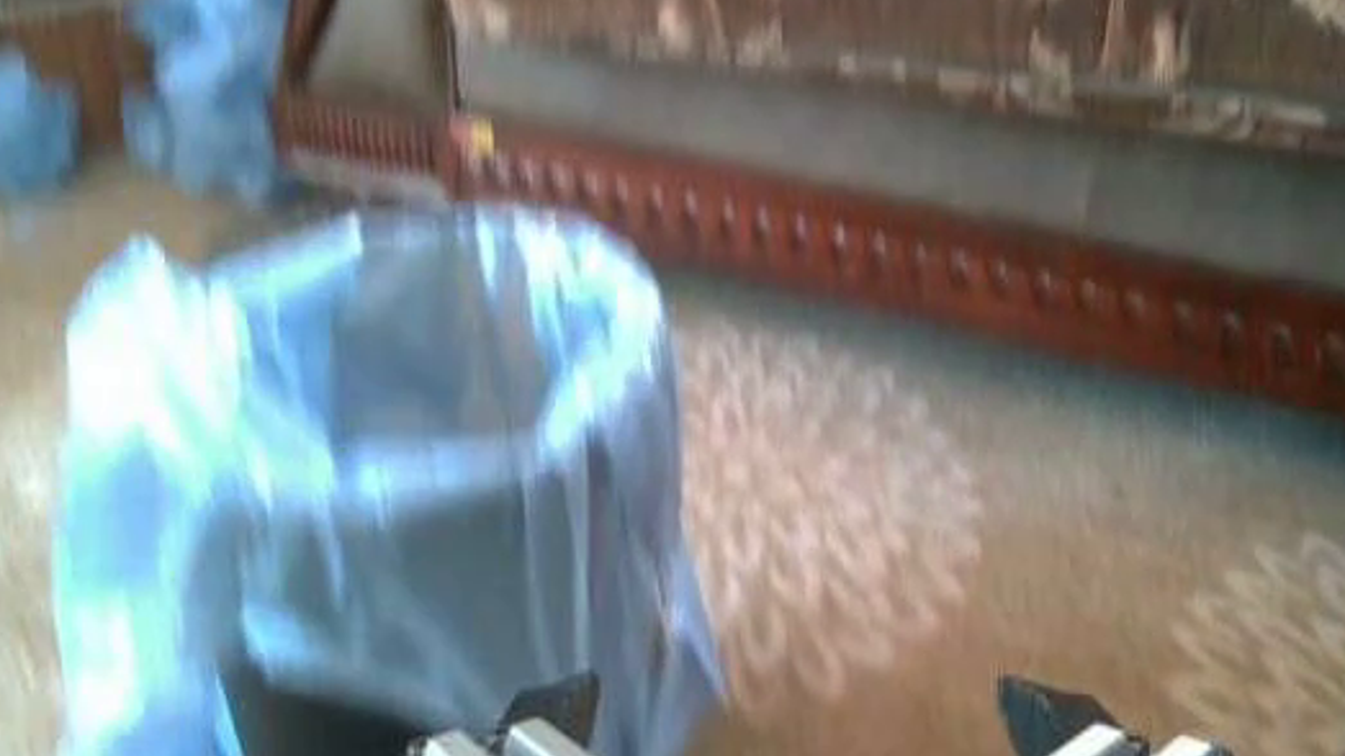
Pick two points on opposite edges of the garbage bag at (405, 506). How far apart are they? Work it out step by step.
Real size: about 25.7 cm
Endpoints: (56, 539), (676, 481)
Size in pixels = sqrt((676 - 56)^2 + (539 - 481)^2) = 623 px
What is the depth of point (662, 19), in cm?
73.4
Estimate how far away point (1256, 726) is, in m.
0.592
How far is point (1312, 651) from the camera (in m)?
0.644
